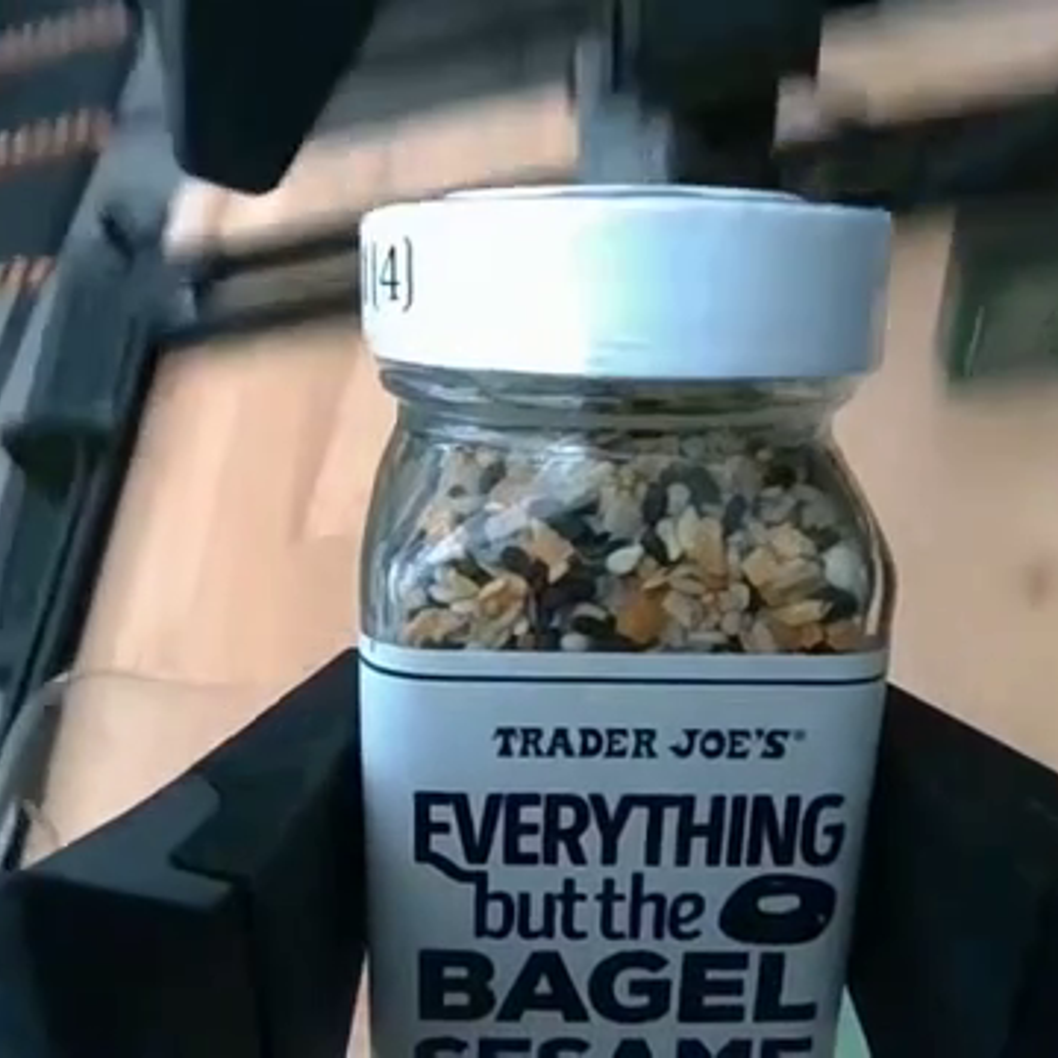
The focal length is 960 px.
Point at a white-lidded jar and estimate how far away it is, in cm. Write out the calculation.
Location: (630, 592)
Endpoints: (362, 621), (889, 621)
Size in pixels = 889 - 362 = 527 px
Actual size ≈ 4.2 cm
Distance = focal length × actual size / size in pixels = 960 × 4.2 / 527 = 7.7 cm
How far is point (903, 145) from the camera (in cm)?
50.1
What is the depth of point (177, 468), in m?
0.56
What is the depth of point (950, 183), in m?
0.49
